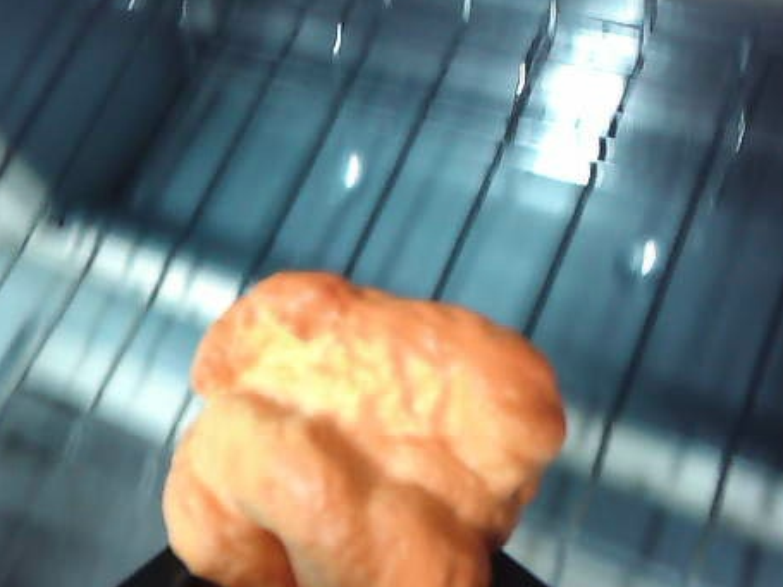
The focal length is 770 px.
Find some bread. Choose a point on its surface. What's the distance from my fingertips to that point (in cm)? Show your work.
Where the fingertips would meet: at (333, 550), depth ≈ 12.3 cm
Bread: at (376, 434), depth ≈ 9.5 cm
Ahead = object depth − fingertip depth = 9.5 − 12.3 = -2.8 cm
Right of the fingertips ≈ 0.5 cm
Down from the fingertips ≈ -2.1 cm
Distance = √(ahead² + right² + down²) = √((-2.8)² + 0.5² + (-2.1)²) = 3.5 cm
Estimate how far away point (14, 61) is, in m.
0.232
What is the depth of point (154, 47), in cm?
27.5
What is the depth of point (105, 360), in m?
0.277
